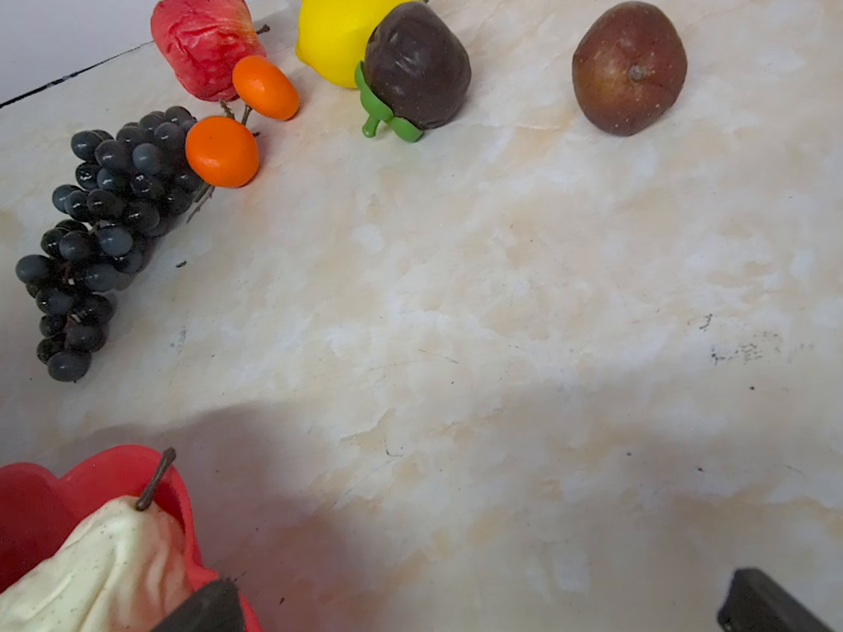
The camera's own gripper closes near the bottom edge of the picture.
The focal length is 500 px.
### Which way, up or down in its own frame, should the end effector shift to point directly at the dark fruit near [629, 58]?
Up

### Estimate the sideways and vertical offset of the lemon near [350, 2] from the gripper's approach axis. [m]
0.084 m left, then 0.112 m up

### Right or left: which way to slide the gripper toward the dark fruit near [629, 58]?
Right

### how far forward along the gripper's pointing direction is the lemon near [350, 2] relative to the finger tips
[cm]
28.9 cm

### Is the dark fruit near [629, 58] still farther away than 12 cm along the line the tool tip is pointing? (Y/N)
Y

